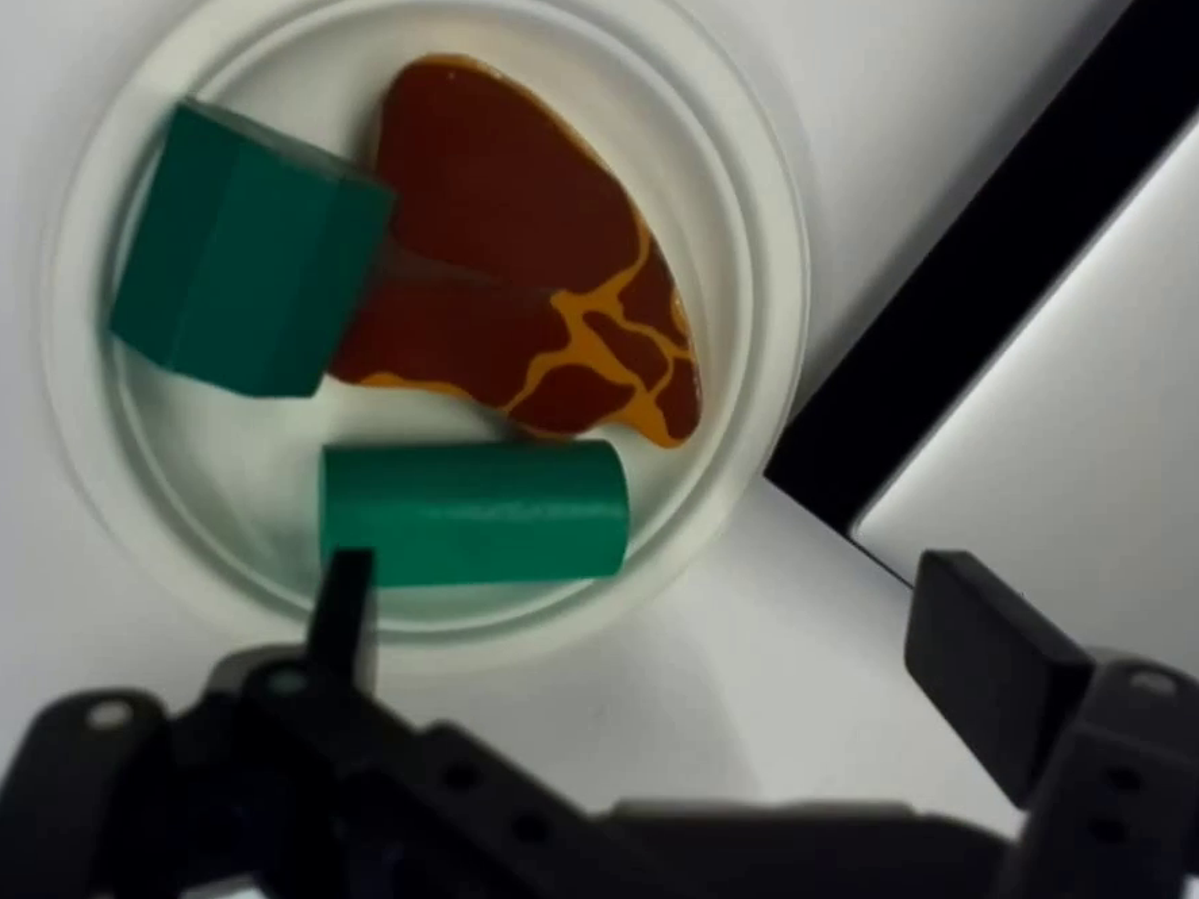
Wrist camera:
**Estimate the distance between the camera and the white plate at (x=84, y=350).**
The range from the camera to the white plate at (x=84, y=350) is 18.9 cm.

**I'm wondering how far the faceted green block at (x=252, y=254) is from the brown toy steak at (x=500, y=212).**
Going straight from the brown toy steak at (x=500, y=212) to the faceted green block at (x=252, y=254) covers 5.4 cm.

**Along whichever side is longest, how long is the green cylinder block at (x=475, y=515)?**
The estimate for the length of the green cylinder block at (x=475, y=515) is 6.4 cm.

